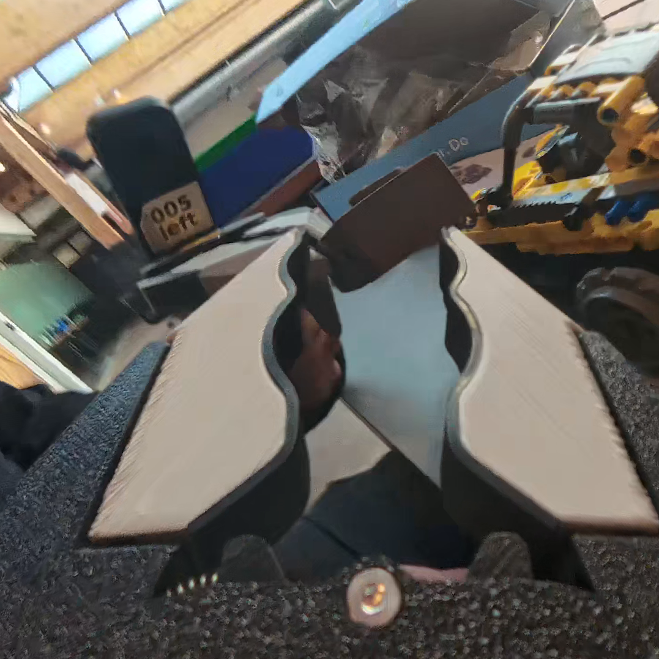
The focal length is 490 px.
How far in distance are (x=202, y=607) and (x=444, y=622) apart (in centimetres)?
2.5

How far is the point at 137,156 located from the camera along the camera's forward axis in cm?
26.5

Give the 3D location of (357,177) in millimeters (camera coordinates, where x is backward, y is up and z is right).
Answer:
(-555, 179, 34)

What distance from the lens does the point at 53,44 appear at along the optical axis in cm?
481.7

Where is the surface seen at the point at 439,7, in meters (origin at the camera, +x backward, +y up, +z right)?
(-0.409, 0.292, 0.099)

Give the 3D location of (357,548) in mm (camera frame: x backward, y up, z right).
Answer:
(-210, -87, 13)

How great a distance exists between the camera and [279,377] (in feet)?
0.287

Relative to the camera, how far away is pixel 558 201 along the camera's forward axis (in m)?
0.172

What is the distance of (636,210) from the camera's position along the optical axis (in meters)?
0.138

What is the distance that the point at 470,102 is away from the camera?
42.9 cm

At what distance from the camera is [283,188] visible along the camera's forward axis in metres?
0.856

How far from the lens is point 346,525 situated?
224mm

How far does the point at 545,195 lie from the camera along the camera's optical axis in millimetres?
181

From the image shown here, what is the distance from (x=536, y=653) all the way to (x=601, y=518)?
0.022 m
